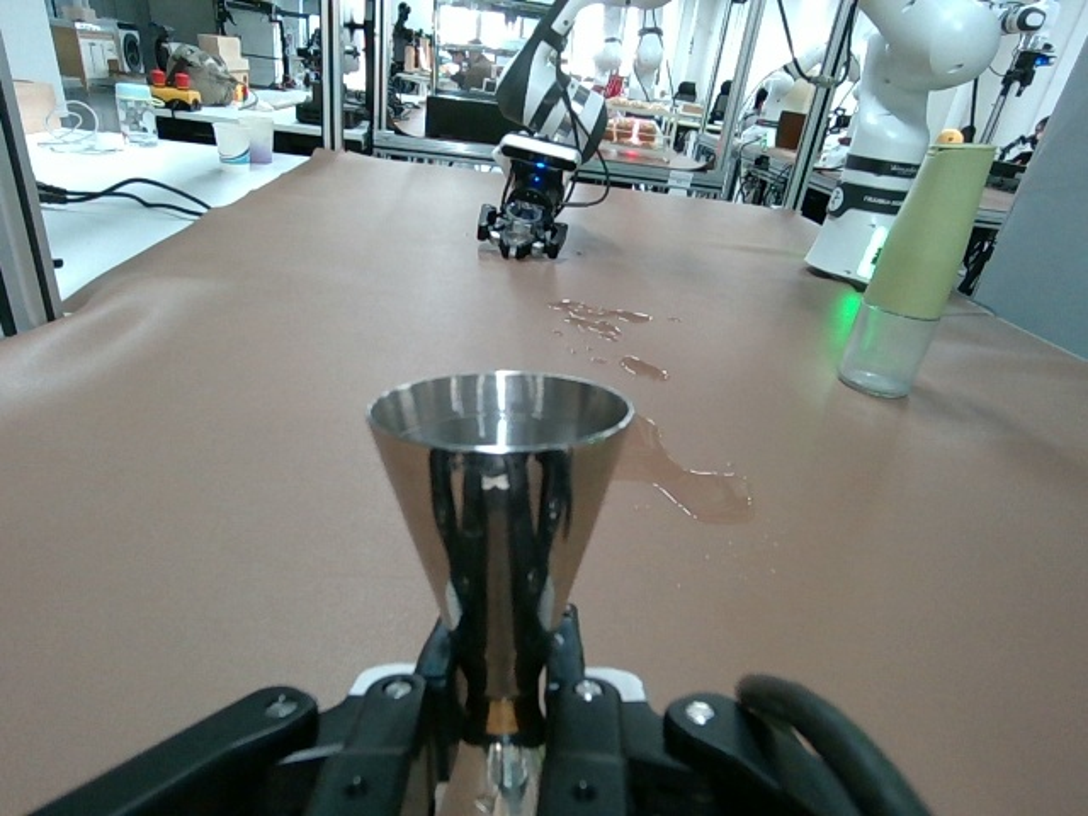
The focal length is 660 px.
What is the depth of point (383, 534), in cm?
37.5
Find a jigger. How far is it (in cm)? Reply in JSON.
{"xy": [500, 458], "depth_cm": 9.6}
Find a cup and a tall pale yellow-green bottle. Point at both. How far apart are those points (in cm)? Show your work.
Cup: at (232, 136), depth ~ 128.0 cm
Tall pale yellow-green bottle: at (923, 250), depth ~ 59.1 cm
Offset in the image plane ~ 103.9 cm
Depth offset = 128.0 - 59.1 = 68.9 cm
Straight-line distance = sqrt(offset in the image plane**2 + depth offset**2) = sqrt(103.9**2 + 68.9**2) = 124.7 cm
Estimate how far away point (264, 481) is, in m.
0.40
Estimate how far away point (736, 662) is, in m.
0.32
